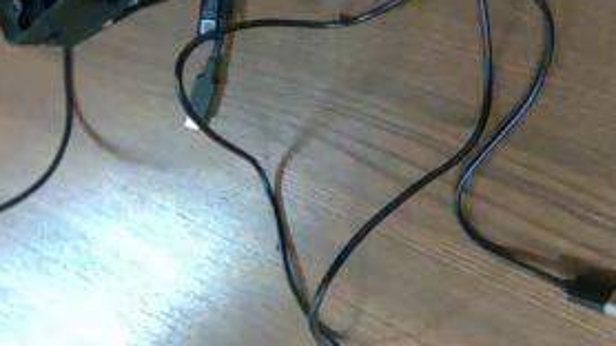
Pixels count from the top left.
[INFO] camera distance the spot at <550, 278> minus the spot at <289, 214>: -7.5 cm
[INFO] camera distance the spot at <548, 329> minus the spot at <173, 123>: -10.7 cm
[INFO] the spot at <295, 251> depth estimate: 38.3 cm
